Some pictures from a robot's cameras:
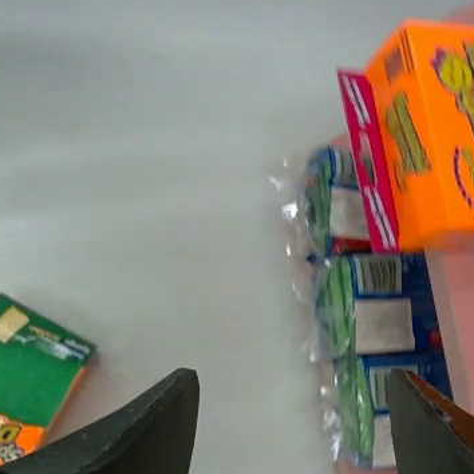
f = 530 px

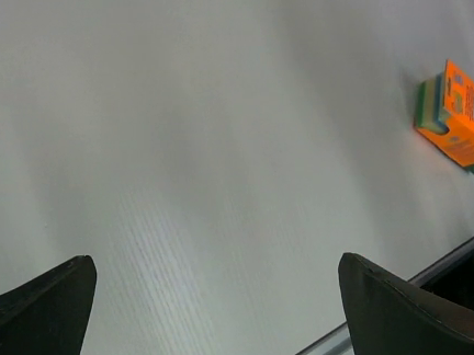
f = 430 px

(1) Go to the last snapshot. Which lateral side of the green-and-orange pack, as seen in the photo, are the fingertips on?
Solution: left
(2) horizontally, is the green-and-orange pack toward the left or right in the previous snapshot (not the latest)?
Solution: left
